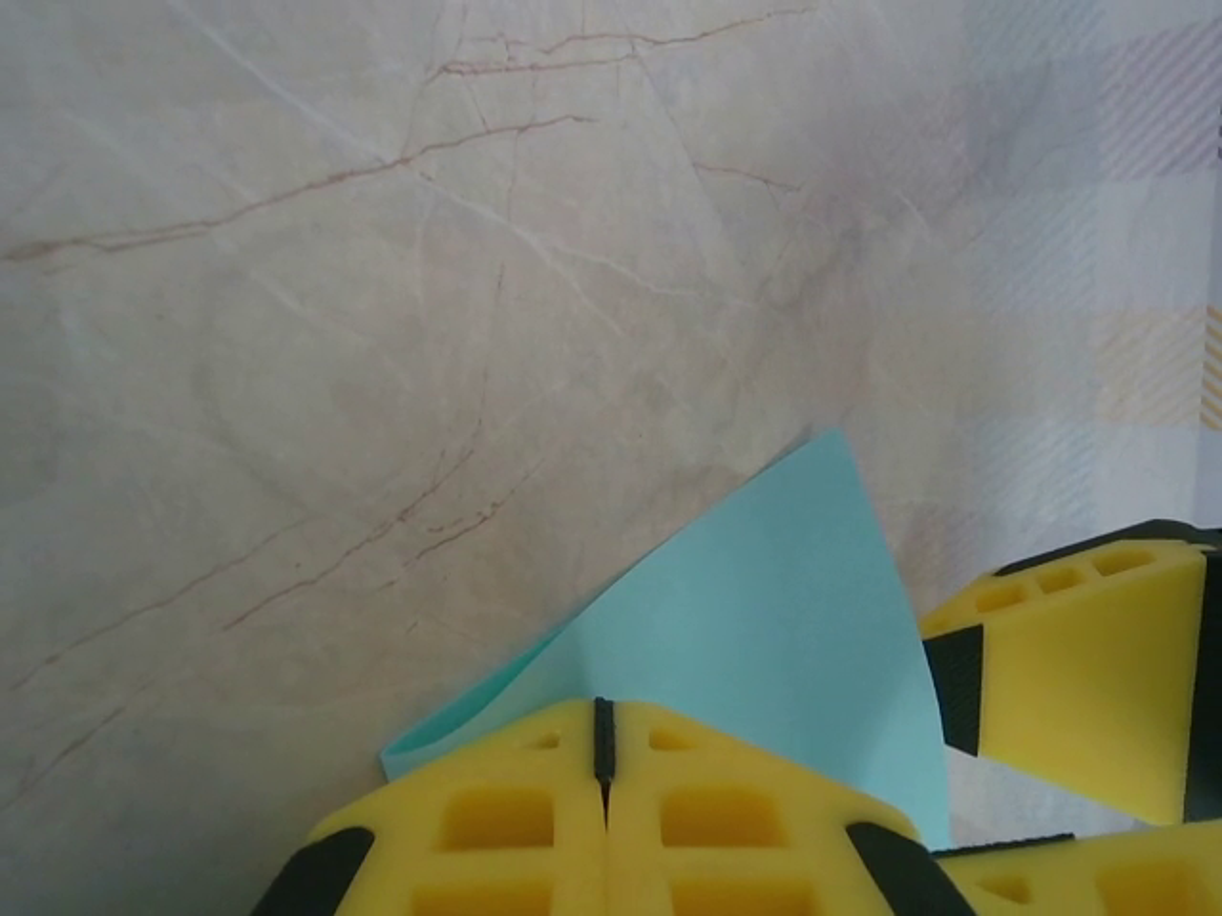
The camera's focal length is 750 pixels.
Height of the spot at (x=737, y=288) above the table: 0.000m
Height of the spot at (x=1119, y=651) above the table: 0.040m
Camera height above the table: 0.066m
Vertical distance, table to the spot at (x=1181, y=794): 0.050m
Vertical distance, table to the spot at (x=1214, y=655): 0.053m
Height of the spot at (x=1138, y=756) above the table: 0.044m
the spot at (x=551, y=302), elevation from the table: 0.000m
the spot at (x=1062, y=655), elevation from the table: 0.031m
